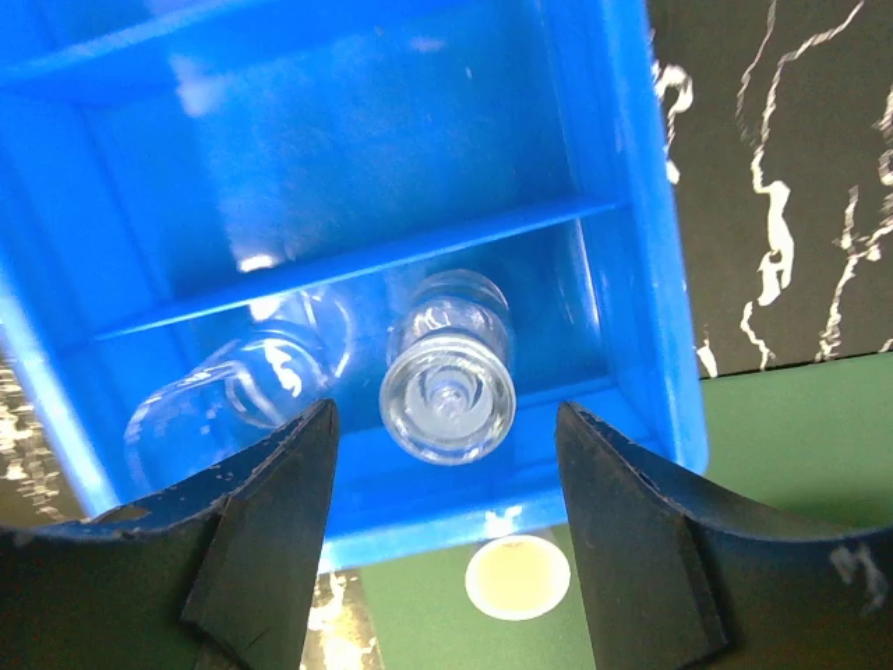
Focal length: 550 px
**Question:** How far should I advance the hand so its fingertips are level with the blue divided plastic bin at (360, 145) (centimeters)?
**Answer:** The blue divided plastic bin at (360, 145): 12.1 cm.

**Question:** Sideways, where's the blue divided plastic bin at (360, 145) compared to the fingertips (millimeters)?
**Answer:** From here, 35 mm left.

